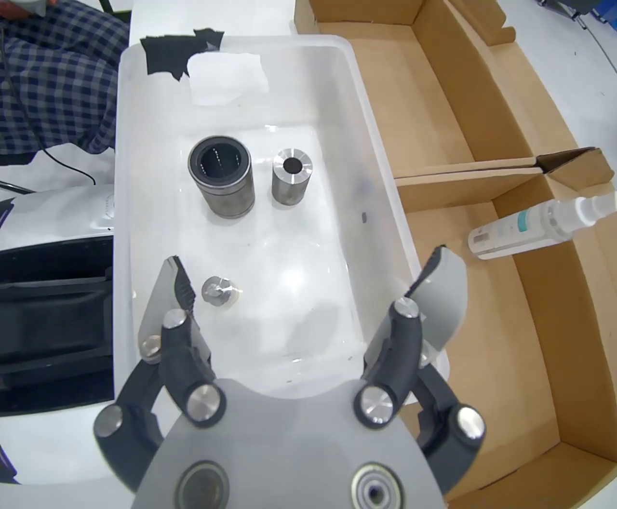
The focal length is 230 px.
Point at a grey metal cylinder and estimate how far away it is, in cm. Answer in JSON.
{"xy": [219, 161], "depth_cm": 21.6}
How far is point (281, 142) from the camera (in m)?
0.285
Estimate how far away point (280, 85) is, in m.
0.242
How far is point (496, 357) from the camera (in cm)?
24.7
